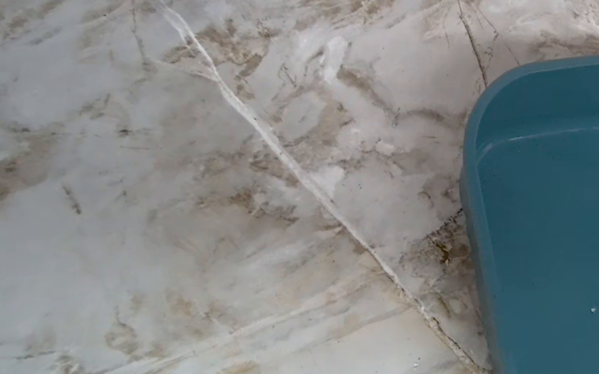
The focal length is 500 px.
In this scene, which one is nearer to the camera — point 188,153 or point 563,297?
point 563,297

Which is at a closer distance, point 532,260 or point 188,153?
point 532,260

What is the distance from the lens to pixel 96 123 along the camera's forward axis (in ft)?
1.033

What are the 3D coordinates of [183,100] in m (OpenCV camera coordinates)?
(-0.060, -0.045, 0.315)

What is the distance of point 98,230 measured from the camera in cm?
29.9

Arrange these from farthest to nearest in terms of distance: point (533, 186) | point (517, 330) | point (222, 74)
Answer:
point (222, 74)
point (533, 186)
point (517, 330)

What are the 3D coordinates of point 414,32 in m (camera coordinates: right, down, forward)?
(0.073, -0.092, 0.315)

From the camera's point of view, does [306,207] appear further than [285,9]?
No

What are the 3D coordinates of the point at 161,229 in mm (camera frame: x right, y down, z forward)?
(-68, 22, 296)

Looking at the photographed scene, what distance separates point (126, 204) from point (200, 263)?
0.158 ft

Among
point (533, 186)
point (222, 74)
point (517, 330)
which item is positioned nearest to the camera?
point (517, 330)

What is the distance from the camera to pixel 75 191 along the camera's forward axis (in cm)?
30.6

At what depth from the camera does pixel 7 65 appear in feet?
1.073

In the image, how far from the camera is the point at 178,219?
0.297m

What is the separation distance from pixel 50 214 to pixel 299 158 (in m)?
0.126

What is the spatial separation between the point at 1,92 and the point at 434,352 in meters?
0.264

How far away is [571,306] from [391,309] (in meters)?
0.106

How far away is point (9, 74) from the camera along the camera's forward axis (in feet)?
1.069

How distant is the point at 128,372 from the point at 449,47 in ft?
0.808

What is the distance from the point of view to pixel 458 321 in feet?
0.876

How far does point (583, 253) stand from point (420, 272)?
3.97 inches

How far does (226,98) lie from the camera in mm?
313

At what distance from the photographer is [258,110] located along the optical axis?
0.309m
